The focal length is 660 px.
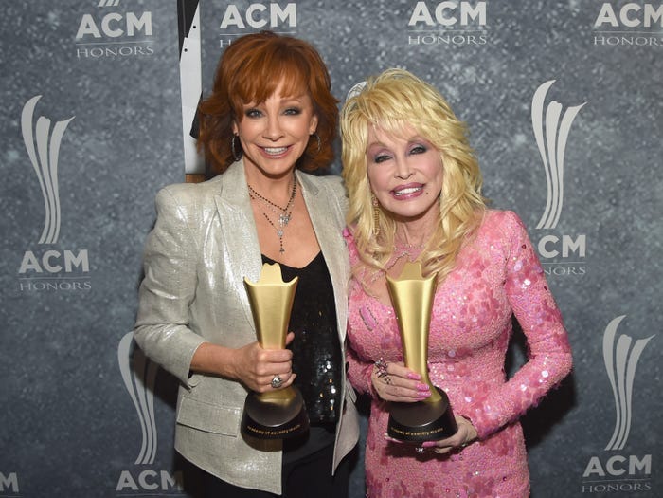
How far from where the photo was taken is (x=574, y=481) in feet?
8.12

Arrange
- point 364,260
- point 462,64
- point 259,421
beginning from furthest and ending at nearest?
point 462,64
point 364,260
point 259,421

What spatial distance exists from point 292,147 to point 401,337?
563 mm

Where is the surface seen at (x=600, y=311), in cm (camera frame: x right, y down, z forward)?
(96, 22, 237)

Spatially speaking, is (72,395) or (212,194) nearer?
(212,194)

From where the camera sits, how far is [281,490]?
162 cm

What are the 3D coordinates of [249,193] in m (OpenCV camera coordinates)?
(-0.21, -0.14, 1.73)

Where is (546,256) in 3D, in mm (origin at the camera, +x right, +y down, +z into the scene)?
(762, 27, 2336)

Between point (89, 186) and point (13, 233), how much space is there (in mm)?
322

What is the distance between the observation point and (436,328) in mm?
1548

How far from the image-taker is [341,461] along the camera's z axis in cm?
175

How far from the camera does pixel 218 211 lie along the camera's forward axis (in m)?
1.61

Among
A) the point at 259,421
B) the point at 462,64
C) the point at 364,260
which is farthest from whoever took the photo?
the point at 462,64

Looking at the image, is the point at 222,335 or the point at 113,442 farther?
the point at 113,442

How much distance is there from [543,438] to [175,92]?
1.81 meters

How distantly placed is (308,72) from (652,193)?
1368mm

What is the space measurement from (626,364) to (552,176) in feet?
2.46

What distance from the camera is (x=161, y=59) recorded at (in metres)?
2.22

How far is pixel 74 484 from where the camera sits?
2.46 metres

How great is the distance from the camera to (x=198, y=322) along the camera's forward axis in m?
1.65

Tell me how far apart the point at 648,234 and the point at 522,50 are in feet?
2.58

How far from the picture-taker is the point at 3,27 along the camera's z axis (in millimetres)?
2209
